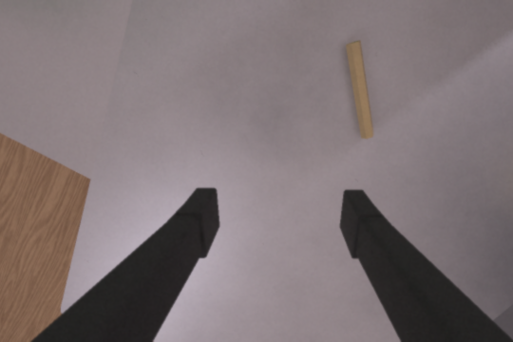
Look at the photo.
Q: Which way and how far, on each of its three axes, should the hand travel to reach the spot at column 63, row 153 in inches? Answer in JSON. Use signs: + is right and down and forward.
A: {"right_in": -6.4, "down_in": -0.4, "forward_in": 2.8}
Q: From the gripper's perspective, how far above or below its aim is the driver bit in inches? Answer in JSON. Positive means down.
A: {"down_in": -2.2}
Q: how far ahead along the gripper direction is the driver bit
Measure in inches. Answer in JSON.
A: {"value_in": 2.6}
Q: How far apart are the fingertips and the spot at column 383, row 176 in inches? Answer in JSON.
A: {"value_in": 4.6}
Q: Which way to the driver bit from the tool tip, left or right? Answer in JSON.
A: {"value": "right"}
